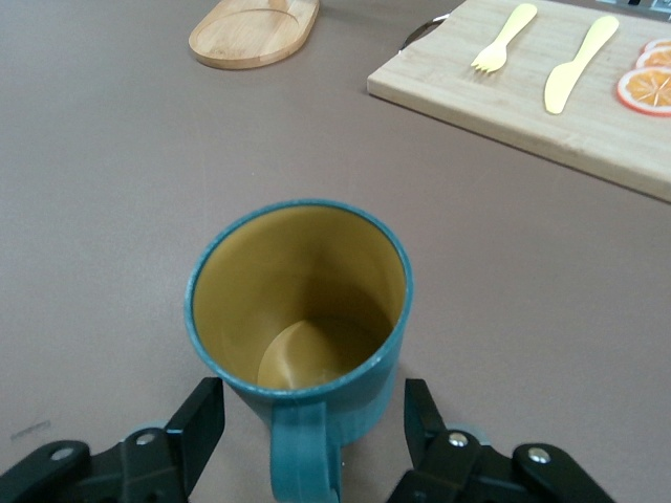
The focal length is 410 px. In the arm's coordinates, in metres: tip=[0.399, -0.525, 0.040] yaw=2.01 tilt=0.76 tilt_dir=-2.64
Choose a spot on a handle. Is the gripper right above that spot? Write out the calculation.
Handle: at (305, 461)
Where the gripper would land: (325, 442)
Error right in the picture ≈ 0.002 m
Error up in the picture ≈ -0.025 m
Picture right, in the arm's axes = (cos(yaw), sin(yaw)) = (cos(2.01), sin(2.01)) = (-0.425, 0.905)
Picture up, in the arm's axes = (-sin(yaw), cos(yaw)) = (-0.905, -0.425)
Move = error right × picture right + error up × picture up = 0.002 × (-0.425, 0.905) + (-0.025) × (-0.905, -0.425) = (0.022, 0.012) m
Target = tip + move = (0.399, -0.525) + (0.022, 0.012) = (0.421, -0.513) m
Distance to move = √(0.022² + 0.012²) = 0.025 m
Lined up (within 0.02 m)? 0.025 ≥ 0.02, so no
